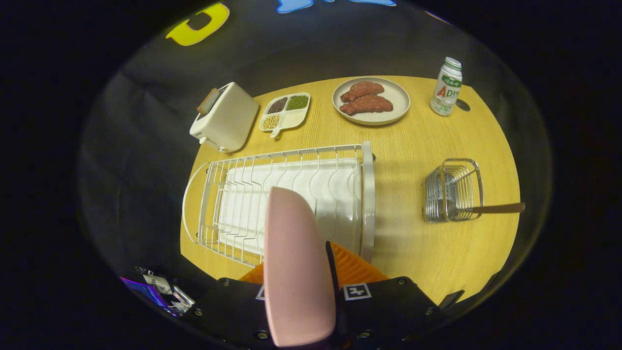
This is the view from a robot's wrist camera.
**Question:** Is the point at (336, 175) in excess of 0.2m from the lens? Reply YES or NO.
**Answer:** YES

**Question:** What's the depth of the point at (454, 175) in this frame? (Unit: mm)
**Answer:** About 204mm from the camera.

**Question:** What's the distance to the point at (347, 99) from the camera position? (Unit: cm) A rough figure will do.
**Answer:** That's 37cm.

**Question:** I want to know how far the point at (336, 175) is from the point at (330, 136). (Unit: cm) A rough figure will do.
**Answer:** They're about 12cm apart.

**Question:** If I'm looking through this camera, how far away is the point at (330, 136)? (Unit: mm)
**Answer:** 370mm.

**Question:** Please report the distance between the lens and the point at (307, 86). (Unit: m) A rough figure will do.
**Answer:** I'd say 0.48m.

